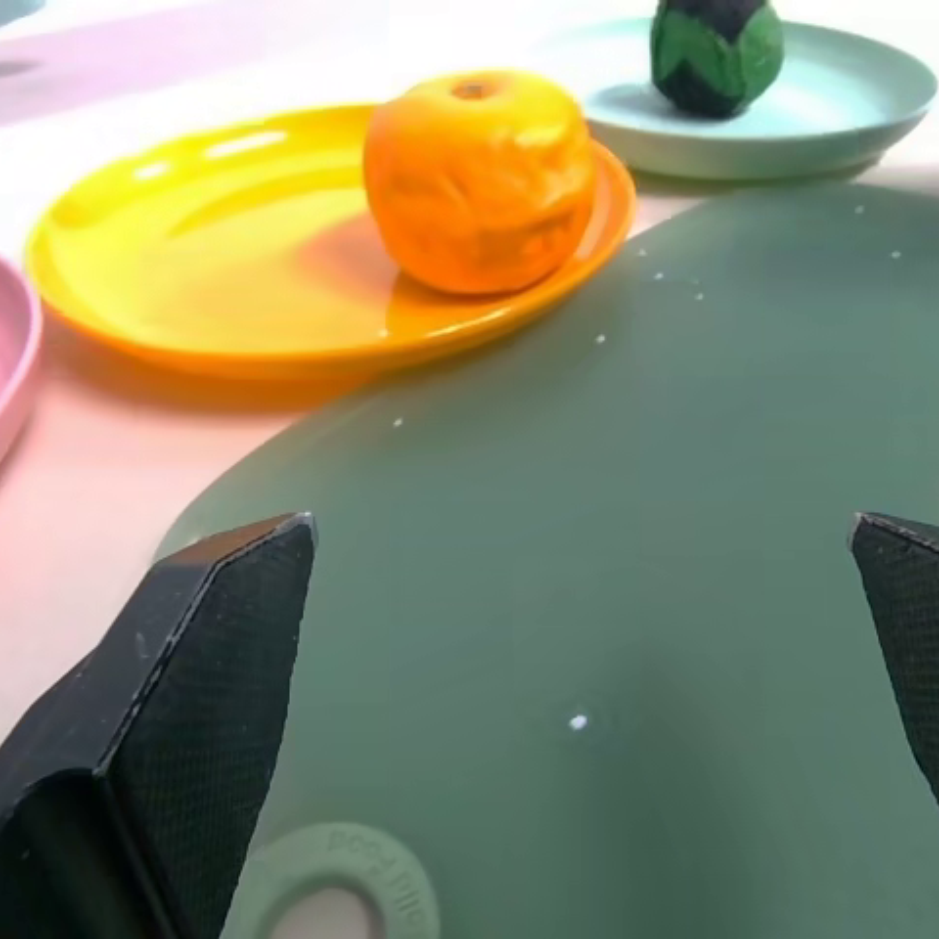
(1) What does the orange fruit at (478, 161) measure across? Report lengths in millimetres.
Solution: roughly 68 mm
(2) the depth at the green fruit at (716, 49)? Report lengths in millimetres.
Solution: roughly 328 mm
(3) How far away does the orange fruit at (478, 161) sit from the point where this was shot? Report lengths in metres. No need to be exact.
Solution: roughly 0.21 m
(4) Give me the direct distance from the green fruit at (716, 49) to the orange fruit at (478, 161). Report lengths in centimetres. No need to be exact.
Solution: roughly 18 cm
